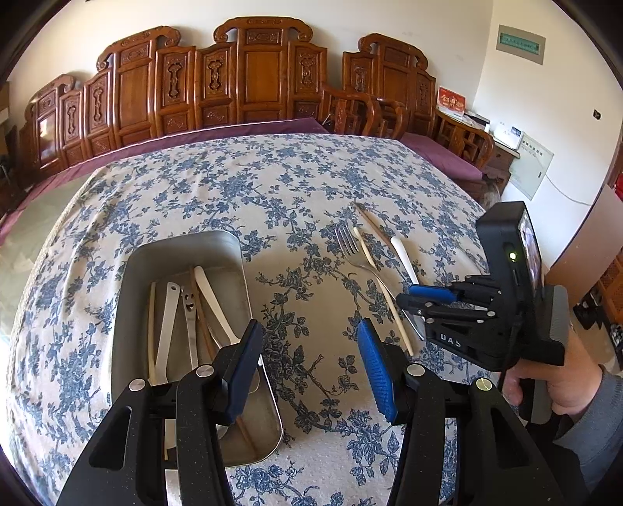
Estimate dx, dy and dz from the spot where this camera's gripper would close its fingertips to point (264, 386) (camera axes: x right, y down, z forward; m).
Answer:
(-0.039, 0.069, 0.053)

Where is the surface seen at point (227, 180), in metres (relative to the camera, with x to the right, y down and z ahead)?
(-0.153, -0.155, 0.402)

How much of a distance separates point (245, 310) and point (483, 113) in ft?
7.41

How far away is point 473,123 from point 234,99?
162.0cm

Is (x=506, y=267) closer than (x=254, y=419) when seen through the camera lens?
Yes

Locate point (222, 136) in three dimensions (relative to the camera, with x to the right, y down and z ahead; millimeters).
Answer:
(-387, -562, 888)

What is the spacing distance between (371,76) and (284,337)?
1.49 m

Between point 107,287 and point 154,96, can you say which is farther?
point 154,96

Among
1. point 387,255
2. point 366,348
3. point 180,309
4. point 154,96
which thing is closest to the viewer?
point 366,348

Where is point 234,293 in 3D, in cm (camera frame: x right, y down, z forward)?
(-8.0, 3.0, 24.2)

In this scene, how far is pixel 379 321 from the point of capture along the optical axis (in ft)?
0.78

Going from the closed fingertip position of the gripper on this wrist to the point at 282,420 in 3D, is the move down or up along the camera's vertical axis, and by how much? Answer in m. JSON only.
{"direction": "down", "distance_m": 0.092}

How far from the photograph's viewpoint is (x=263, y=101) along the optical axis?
1.01m

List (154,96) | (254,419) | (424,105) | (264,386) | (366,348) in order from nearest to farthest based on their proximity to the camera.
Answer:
(366,348) < (254,419) < (264,386) < (154,96) < (424,105)

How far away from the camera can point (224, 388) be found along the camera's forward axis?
0.230 ft

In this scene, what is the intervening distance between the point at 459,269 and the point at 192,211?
1.349 ft

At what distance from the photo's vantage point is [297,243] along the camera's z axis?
1.004ft

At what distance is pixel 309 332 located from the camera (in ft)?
0.73

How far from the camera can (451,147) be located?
118.0 cm

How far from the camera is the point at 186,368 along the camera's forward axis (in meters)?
0.18

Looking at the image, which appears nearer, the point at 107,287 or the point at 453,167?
the point at 107,287

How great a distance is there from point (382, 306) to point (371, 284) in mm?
32

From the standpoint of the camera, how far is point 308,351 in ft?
0.69

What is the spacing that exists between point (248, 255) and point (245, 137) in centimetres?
45.7

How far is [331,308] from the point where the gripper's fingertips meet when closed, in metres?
0.12

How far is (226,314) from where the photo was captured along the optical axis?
0.737ft

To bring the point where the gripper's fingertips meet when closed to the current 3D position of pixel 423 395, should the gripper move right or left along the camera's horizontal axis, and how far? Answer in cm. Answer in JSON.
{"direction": "right", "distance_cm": 3.6}
